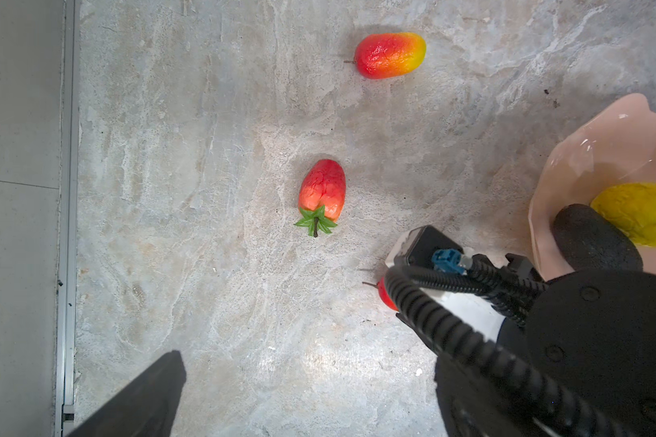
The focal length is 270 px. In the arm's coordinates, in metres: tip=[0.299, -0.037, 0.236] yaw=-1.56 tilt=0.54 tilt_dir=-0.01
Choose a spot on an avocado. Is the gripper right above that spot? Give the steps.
Avocado: pixel (591, 239)
Spot straight below the gripper: (307, 266)
Gap right in the picture ≈ 0.305 m
Gap up in the picture ≈ 0.029 m
Picture right, in the arm's axes = (cos(yaw), sin(yaw)) = (cos(-1.56), sin(-1.56)) = (0.011, -1.000)
Picture up, in the arm's axes = (-sin(yaw), cos(yaw)) = (1.000, 0.011)
Move = gap right × picture right + gap up × picture up = 0.305 × (0.011, -1.000) + 0.029 × (1.000, 0.011) = (0.032, -0.305) m
Target = tip + move = (0.299, -0.037) + (0.032, -0.305) = (0.331, -0.342) m
Distance to move = √(0.032² + (-0.305)²) = 0.307 m
Lined up (within 0.02 m)? 0.307 ≥ 0.02, so no
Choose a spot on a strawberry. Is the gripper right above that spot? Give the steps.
Strawberry: pixel (322, 189)
Spot straight below the gripper: (307, 266)
Gap right in the picture ≈ 0.017 m
Gap up in the picture ≈ 0.081 m
Picture right, in the arm's axes = (cos(yaw), sin(yaw)) = (cos(-1.56), sin(-1.56)) = (0.011, -1.000)
Picture up, in the arm's axes = (-sin(yaw), cos(yaw)) = (1.000, 0.011)
Move = gap right × picture right + gap up × picture up = 0.017 × (0.011, -1.000) + 0.081 × (1.000, 0.011) = (0.081, -0.016) m
Target = tip + move = (0.299, -0.037) + (0.081, -0.016) = (0.380, -0.053) m
Distance to move = √(0.081² + (-0.016)²) = 0.083 m
Lined up (within 0.02 m)? 0.083 ≥ 0.02, so no
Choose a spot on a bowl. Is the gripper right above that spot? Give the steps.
Bowl: pixel (611, 123)
Spot straight below the gripper: (307, 266)
Gap right in the picture ≈ 0.348 m
Gap up in the picture ≈ 0.151 m
Picture right, in the arm's axes = (cos(yaw), sin(yaw)) = (cos(-1.56), sin(-1.56)) = (0.011, -1.000)
Picture up, in the arm's axes = (-sin(yaw), cos(yaw)) = (1.000, 0.011)
Move = gap right × picture right + gap up × picture up = 0.348 × (0.011, -1.000) + 0.151 × (1.000, 0.011) = (0.155, -0.346) m
Target = tip + move = (0.299, -0.037) + (0.155, -0.346) = (0.454, -0.383) m
Distance to move = √(0.155² + (-0.346)²) = 0.379 m
Lined up (within 0.02 m)? 0.379 ≥ 0.02, so no
